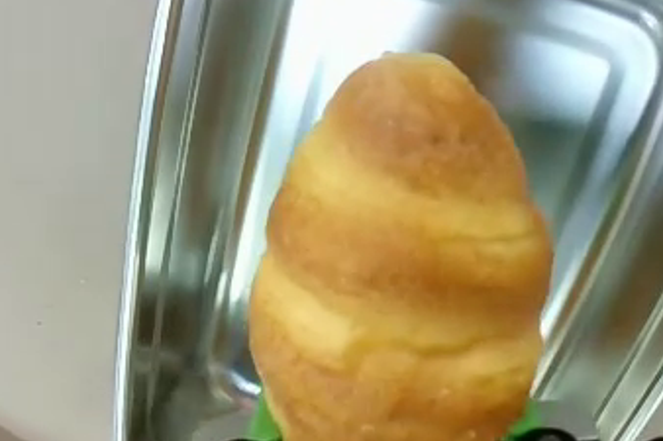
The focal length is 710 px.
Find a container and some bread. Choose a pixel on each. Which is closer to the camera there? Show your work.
Container: at (185, 46), depth ≈ 13.7 cm
Bread: at (401, 283), depth ≈ 9.8 cm
Comparison: 9.8 < 13.7
Closer to the camera: bread
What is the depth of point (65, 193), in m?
0.22
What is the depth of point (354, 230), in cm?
9.8
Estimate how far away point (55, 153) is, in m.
0.21
